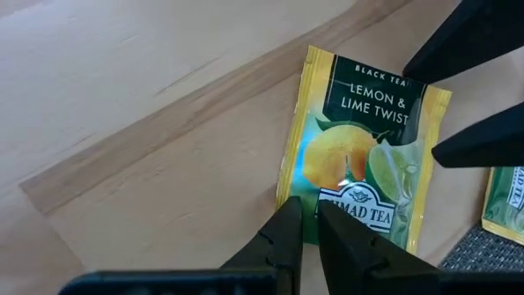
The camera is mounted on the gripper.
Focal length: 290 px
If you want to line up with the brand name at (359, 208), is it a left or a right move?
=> Right.
